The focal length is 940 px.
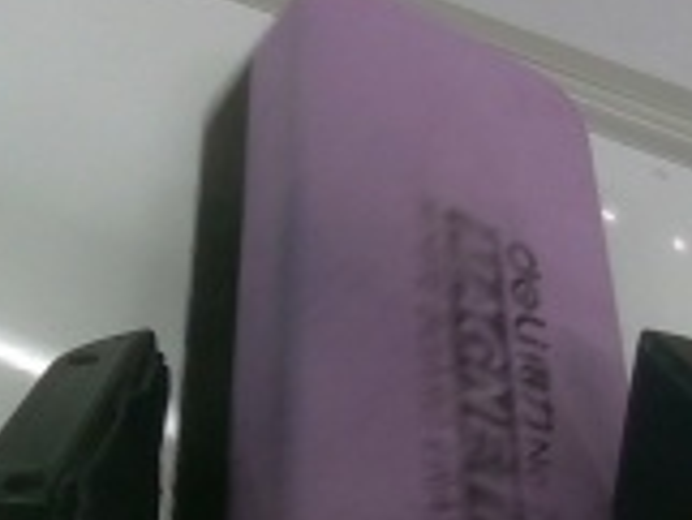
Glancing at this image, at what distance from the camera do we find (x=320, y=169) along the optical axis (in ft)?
0.341

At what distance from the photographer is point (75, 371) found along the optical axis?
87 mm

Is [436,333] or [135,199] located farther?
[135,199]

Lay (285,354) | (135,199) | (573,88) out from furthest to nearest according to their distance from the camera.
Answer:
1. (573,88)
2. (135,199)
3. (285,354)

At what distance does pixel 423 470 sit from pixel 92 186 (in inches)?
3.36

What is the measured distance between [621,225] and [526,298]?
6.5cm

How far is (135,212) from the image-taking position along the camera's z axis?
0.493ft

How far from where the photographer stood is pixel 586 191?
12.8 centimetres

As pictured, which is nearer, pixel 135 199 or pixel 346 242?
pixel 346 242

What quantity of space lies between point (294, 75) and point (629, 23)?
0.384 ft

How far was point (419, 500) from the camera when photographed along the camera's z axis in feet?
0.287

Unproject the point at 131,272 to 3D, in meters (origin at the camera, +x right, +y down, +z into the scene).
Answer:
(-0.033, 0.002, 0.144)

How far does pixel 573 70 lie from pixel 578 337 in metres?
0.090

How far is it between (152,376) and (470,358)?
33mm

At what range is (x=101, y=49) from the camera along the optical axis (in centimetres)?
16.7

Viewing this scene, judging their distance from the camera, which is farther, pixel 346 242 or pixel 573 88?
pixel 573 88

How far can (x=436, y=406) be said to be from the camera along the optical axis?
0.093 m

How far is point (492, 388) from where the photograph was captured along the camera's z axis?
0.097 m

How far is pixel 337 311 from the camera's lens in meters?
0.095

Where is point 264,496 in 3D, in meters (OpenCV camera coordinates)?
(-0.008, 0.022, 0.086)

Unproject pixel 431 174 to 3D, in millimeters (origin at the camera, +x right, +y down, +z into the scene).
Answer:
(10, -10, 113)

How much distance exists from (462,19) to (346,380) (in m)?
0.113

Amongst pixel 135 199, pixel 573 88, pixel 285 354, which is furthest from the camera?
pixel 573 88
